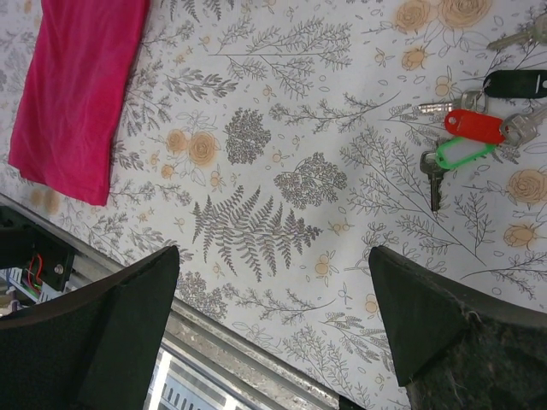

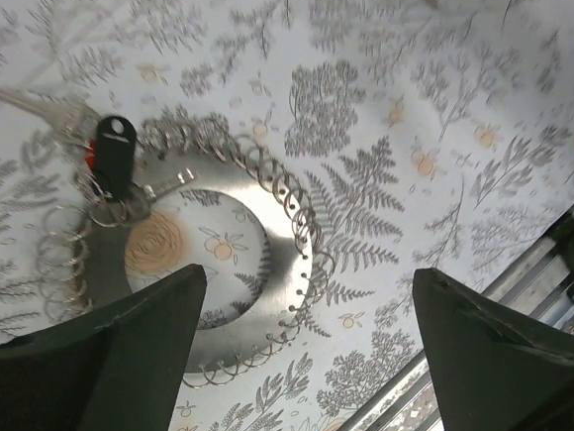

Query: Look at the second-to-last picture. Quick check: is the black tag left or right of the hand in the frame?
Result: right
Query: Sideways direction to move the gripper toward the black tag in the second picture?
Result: left
